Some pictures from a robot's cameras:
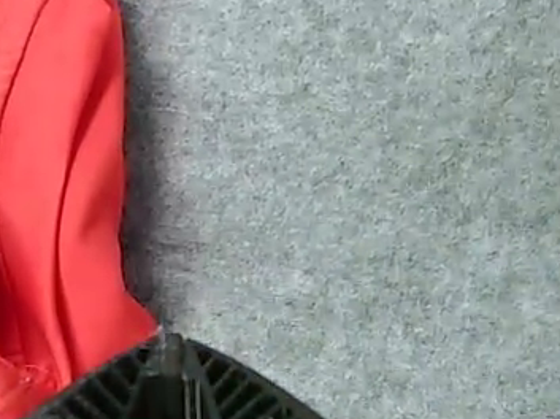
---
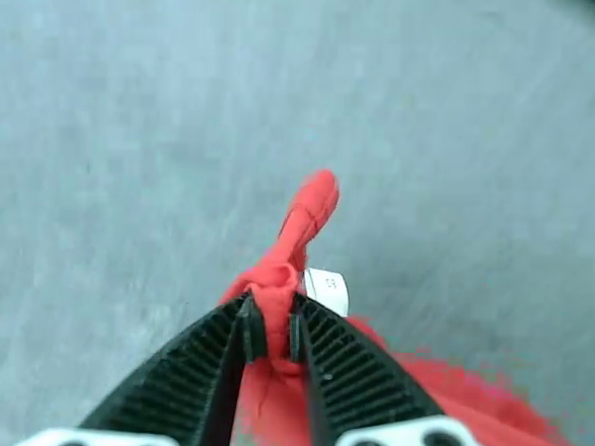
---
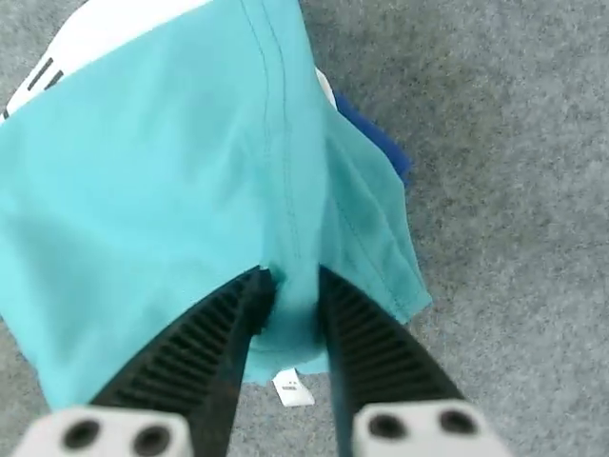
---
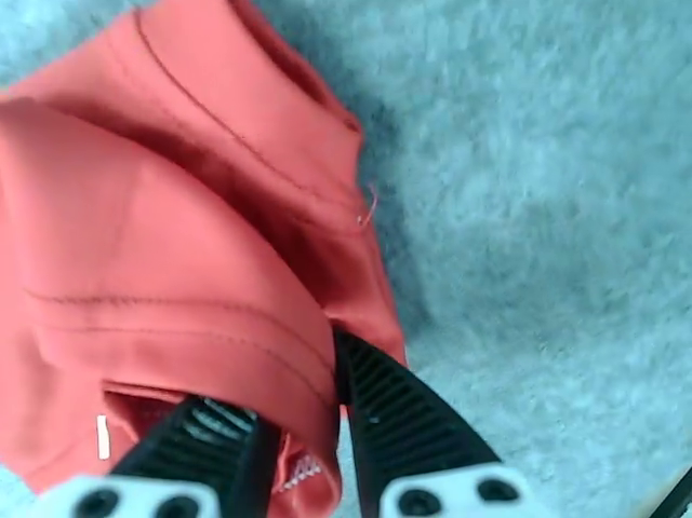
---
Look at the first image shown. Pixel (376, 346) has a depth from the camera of 235 millimetres.
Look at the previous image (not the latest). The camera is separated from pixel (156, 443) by 73 millimetres.
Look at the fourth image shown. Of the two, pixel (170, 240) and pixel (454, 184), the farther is pixel (454, 184).
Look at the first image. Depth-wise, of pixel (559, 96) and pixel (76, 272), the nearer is pixel (76, 272).
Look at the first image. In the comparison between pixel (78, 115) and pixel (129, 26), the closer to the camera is pixel (78, 115).
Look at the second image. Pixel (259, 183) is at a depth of 319 millimetres.
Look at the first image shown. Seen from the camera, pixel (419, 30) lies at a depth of 222 millimetres.
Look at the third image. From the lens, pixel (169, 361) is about 91 millimetres away.
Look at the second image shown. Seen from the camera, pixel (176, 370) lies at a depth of 95 millimetres.
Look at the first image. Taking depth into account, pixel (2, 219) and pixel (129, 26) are 72 millimetres apart.
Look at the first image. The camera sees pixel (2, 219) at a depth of 192 millimetres.
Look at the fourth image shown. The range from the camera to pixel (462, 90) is 129 millimetres.
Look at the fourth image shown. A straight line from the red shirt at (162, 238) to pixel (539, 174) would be 104 millimetres long.
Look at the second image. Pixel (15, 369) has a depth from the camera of 282 millimetres.
